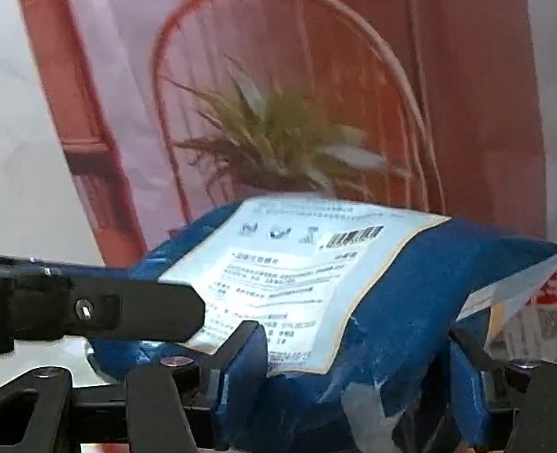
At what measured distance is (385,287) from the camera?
0.14 metres

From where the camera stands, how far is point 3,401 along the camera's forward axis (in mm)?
83

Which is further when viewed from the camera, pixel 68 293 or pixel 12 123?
pixel 12 123

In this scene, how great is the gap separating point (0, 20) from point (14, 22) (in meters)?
0.03

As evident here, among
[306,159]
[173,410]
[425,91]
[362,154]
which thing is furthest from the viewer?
[306,159]

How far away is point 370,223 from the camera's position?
0.550ft

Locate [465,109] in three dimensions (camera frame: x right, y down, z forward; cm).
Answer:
(16.7, -10.5, 50.5)

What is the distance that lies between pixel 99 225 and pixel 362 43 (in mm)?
681

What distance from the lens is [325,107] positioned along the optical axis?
0.60 metres

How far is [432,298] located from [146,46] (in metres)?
0.69

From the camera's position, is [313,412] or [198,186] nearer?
[313,412]

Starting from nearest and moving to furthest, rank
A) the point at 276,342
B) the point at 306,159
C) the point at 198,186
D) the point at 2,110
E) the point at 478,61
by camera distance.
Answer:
the point at 276,342 < the point at 478,61 < the point at 306,159 < the point at 198,186 < the point at 2,110

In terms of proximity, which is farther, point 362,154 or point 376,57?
point 362,154

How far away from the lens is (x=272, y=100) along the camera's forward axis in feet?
2.12

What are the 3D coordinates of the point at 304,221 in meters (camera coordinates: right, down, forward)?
(0.008, -0.001, 0.184)

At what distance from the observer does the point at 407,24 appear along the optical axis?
1.631ft

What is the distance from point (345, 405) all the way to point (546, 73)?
40.6 cm

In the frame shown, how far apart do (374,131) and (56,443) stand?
1.762 feet

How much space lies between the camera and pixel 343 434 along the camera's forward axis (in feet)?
0.42

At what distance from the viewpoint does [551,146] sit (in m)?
0.47

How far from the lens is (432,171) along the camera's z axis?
0.56 meters

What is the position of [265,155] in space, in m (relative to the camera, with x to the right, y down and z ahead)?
(-0.016, -0.084, 0.698)

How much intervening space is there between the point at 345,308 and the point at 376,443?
0.118ft
